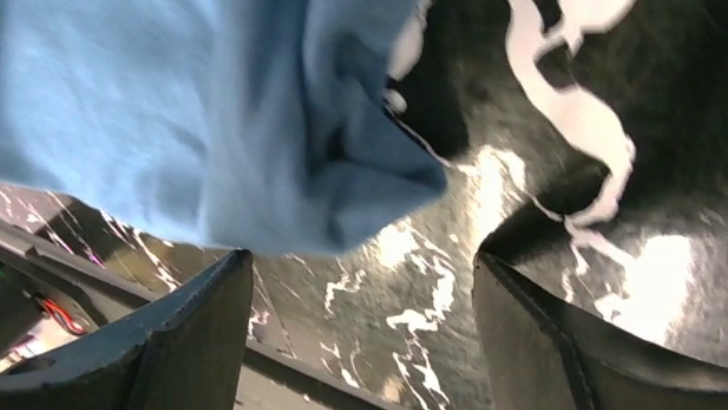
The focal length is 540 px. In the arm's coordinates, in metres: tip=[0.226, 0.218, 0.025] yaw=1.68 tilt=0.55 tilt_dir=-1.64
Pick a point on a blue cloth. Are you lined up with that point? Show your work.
Blue cloth: at (155, 35)
Spot straight below the gripper: (390, 223)
Offset right in the image ≈ -0.050 m
Offset up in the image ≈ 0.058 m
Image right, in the arm's axes = (cos(yaw), sin(yaw)) = (cos(1.68), sin(1.68)) = (-0.109, 0.994)
Image up, in the arm's axes = (-sin(yaw), cos(yaw)) = (-0.994, -0.109)
Move = offset right * image right + offset up * image up = -0.050 * (-0.109, 0.994) + 0.058 * (-0.994, -0.109) = (-0.052, -0.056) m
New position = tip + move = (0.226, 0.218) + (-0.052, -0.056) = (0.174, 0.162) m
Distance to move = sqrt((-0.052)^2 + (-0.056)^2) = 0.076 m
Lined up (within 0.02 m)? 0.076 >= 0.02, so no
